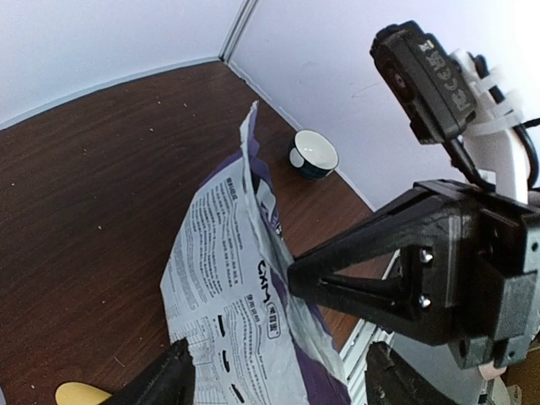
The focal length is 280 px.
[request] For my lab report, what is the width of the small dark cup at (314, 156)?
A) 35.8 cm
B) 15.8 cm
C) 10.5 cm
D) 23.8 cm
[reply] C)
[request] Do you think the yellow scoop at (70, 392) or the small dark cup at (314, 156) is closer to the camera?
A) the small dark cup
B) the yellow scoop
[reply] B)
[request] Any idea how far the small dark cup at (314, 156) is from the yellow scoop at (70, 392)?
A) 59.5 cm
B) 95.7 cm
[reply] A)
